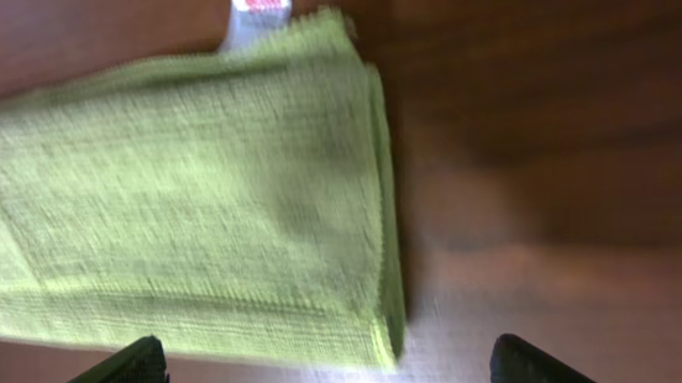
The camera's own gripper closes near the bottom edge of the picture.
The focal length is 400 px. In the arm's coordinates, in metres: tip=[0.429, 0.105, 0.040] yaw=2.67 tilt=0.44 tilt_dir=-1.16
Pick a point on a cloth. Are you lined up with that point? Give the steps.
Cloth: pixel (162, 198)
Going straight down, the gripper lands at: (363, 309)
Error right in the picture: about -0.081 m
Error up in the picture: about 0.033 m
Picture right, in the arm's axes = (cos(yaw), sin(yaw)) = (cos(2.67), sin(2.67)) = (-0.891, 0.454)
Picture up, in the arm's axes = (-sin(yaw), cos(yaw)) = (-0.454, -0.891)
Move = error right * picture right + error up * picture up = -0.081 * (-0.891, 0.454) + 0.033 * (-0.454, -0.891) = (0.057, -0.066) m
New position = tip + move = (0.429, 0.105) + (0.057, -0.066) = (0.486, 0.039) m
Length of the move = sqrt(0.057^2 + (-0.066)^2) = 0.087 m
Lined up (within 0.02 m)? 0.087 >= 0.02, so no
